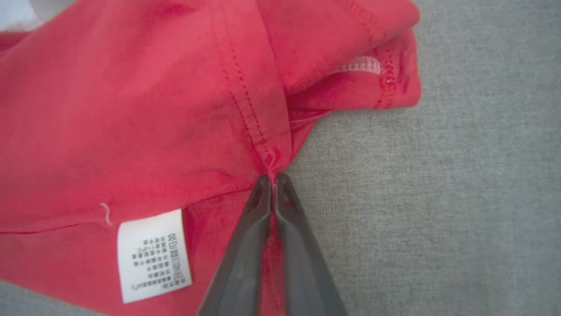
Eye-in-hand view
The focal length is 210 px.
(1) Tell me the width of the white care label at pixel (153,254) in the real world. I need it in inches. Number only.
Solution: 1.2
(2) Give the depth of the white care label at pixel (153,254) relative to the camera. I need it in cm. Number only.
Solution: 9.4
